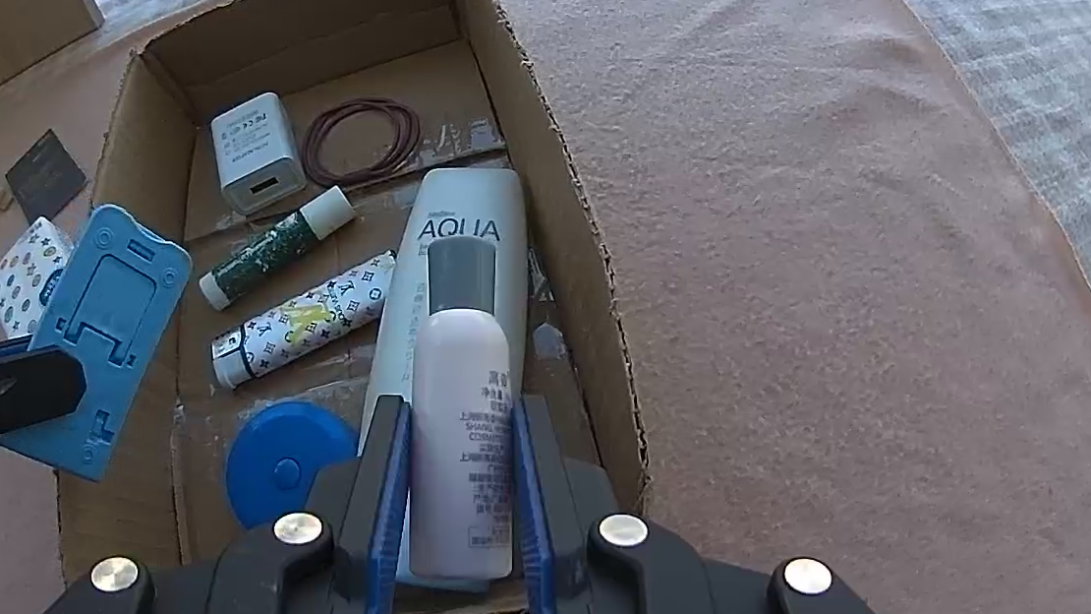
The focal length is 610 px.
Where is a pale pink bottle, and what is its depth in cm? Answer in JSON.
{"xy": [462, 431], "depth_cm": 11.2}
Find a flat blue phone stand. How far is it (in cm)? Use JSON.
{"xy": [103, 333], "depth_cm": 15.1}
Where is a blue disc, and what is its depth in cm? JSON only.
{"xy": [285, 460], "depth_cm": 18.4}
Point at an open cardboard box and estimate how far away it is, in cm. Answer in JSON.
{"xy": [595, 283], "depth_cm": 16.0}
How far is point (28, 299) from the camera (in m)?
0.242
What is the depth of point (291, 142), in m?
0.255
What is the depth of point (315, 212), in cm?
23.9
